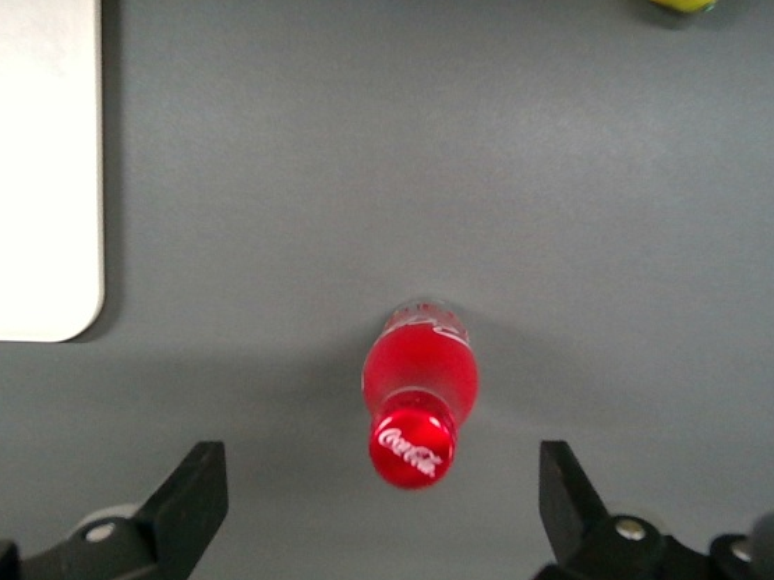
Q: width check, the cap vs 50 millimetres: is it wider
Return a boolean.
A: False
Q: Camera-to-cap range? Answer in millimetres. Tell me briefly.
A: It's about 172 millimetres away.
